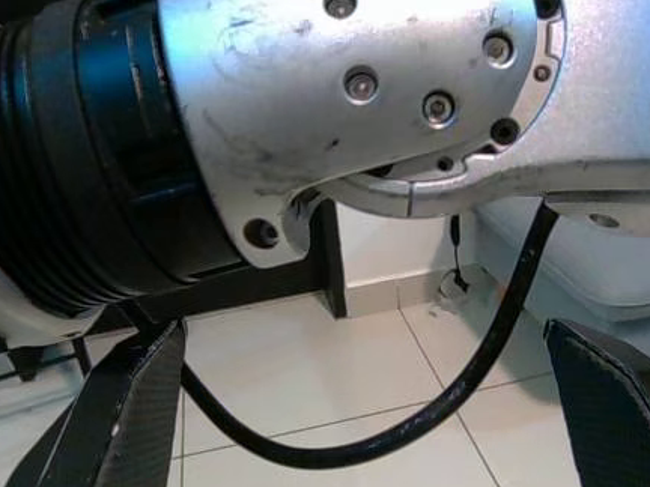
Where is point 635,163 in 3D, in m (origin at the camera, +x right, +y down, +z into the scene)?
(0.053, -0.014, 0.104)

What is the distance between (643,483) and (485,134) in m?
0.059

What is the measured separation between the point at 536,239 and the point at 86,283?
114mm

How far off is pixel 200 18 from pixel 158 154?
0.075 ft

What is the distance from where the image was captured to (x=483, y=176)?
0.109m

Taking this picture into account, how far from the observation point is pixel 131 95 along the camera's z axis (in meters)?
0.100

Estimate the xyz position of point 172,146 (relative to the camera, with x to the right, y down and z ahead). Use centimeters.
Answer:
(-2.5, -1.6, 10.1)

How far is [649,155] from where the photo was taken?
0.338ft

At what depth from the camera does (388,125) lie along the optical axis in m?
0.101

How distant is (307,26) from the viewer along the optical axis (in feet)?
0.313

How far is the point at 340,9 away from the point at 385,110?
0.017 metres

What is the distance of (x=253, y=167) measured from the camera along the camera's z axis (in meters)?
0.103

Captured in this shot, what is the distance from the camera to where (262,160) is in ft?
0.336

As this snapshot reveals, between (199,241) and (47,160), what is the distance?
29 mm

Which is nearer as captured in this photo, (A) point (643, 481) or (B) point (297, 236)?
(A) point (643, 481)

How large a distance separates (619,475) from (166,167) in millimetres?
85

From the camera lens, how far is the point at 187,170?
0.336ft

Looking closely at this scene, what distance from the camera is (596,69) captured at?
0.104 meters

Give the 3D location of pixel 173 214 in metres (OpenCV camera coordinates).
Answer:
(-0.027, -0.005, 0.107)
